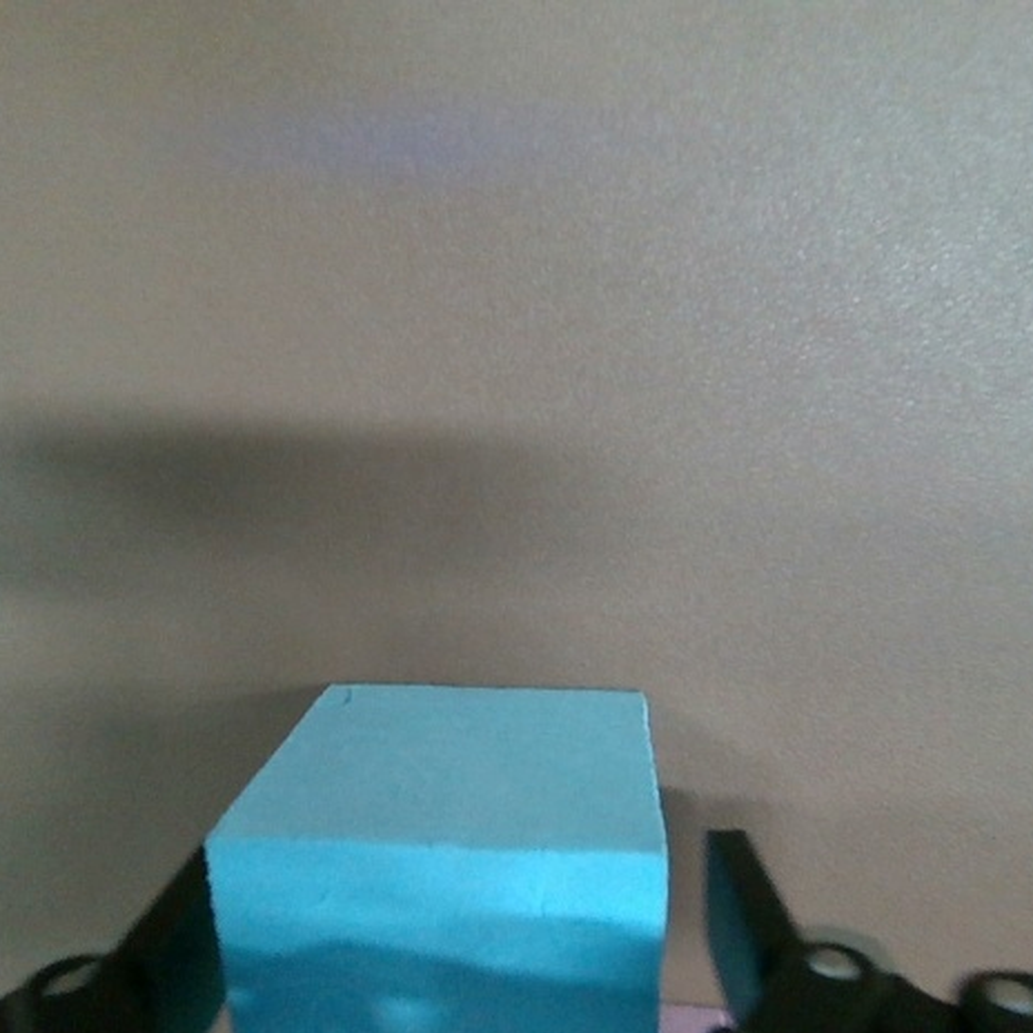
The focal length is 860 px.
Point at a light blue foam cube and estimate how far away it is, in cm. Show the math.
Location: (439, 867)
Endpoints: (210, 877), (666, 877)
Apparent span = 666 − 210 = 456 px
Actual span ≈ 5.9 cm
Distance from the camera = focal length × actual span / apparent span = 860 × 5.9 / 456 = 11.1 cm
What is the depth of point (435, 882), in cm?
11.0
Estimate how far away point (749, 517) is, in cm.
15.7
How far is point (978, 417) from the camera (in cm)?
15.1
